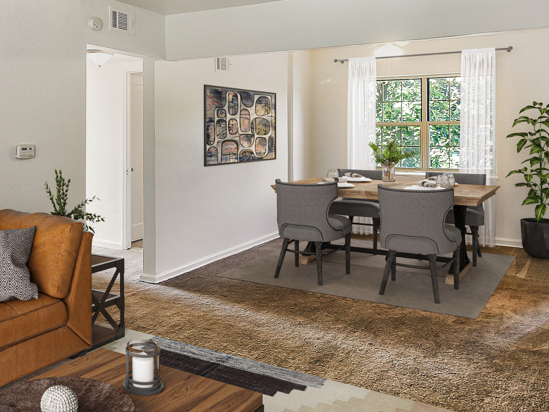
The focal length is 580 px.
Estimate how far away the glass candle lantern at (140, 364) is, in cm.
214.3
